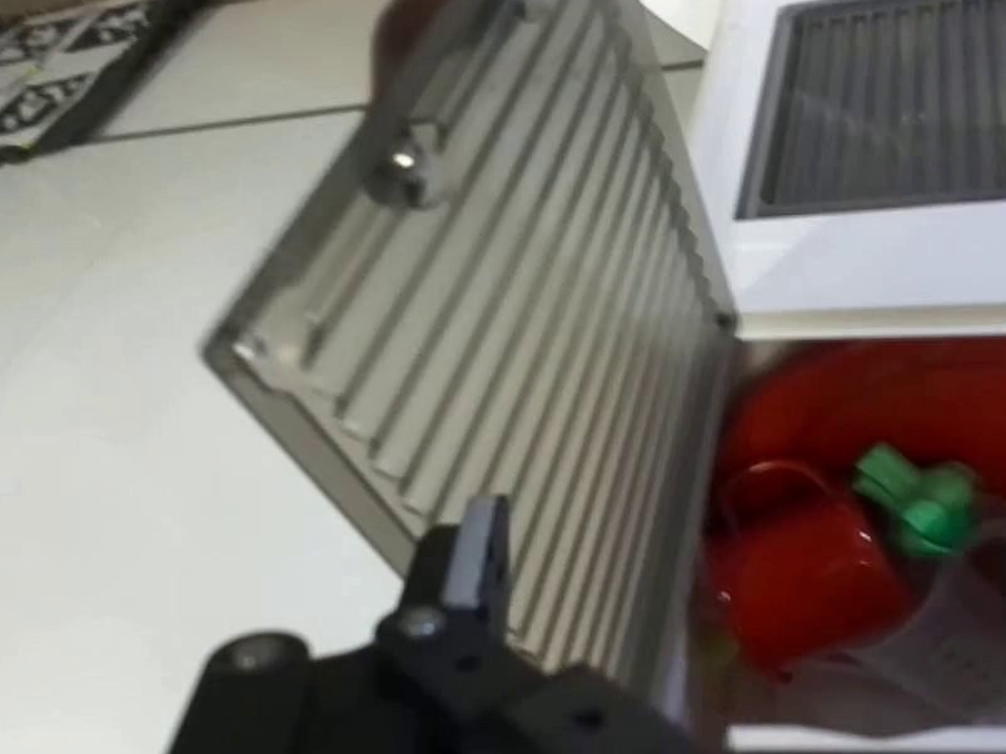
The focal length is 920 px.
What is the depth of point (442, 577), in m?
0.131
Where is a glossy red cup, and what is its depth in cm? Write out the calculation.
Position in the image: (808, 583)
Endpoints: (738, 471), (840, 645)
Size in pixels = sqrt((840 - 738)**2 + (645 - 471)**2) = 202 px
True size ~ 10.6 cm
Distance from the camera = focal length * true size / size in pixels = 920 * 10.6 / 202 = 48.3 cm
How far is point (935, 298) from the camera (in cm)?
36.8
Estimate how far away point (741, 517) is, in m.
0.494
